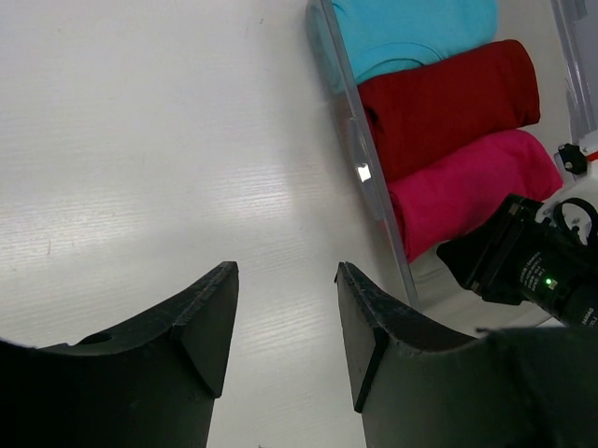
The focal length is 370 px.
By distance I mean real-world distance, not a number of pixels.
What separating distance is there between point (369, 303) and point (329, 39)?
0.294 m

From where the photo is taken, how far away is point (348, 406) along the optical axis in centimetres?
40.4

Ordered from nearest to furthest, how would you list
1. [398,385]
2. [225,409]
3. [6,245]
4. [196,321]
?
[398,385] < [196,321] < [6,245] < [225,409]

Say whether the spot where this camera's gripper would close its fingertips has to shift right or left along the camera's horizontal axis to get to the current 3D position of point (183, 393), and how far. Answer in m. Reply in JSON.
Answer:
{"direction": "left", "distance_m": 0.021}

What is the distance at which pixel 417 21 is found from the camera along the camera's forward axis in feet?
1.246

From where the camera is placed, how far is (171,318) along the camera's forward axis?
8.8cm

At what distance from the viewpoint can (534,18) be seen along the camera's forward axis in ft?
1.664

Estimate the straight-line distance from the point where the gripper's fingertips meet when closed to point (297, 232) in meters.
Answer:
0.237

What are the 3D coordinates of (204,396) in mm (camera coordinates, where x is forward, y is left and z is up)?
(98, 26, -45)

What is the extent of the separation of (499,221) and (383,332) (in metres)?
0.302

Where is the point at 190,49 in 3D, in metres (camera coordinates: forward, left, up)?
(0.351, 0.108, 0.174)

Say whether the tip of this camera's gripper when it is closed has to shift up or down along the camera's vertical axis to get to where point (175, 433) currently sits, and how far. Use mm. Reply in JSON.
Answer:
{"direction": "down", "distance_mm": 28}

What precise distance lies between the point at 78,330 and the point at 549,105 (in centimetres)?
64.3

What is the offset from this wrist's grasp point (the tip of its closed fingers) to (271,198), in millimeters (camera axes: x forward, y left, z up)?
(227, 25, 48)

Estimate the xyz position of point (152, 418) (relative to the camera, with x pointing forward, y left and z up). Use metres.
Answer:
(0.067, 0.028, -0.035)

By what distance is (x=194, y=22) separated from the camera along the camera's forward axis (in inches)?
13.87

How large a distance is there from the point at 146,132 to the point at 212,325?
0.929ft

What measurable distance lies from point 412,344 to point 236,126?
33.6 centimetres

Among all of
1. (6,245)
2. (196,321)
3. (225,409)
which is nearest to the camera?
(196,321)

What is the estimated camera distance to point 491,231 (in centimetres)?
33.8

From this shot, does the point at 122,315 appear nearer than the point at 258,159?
Yes

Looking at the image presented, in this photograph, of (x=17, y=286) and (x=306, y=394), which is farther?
(x=306, y=394)

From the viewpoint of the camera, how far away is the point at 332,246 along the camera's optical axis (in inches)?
15.73

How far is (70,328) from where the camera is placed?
31.2 cm

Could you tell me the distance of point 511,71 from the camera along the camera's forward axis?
1.395 ft

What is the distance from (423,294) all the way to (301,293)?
0.158 m

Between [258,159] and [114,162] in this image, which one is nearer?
[114,162]
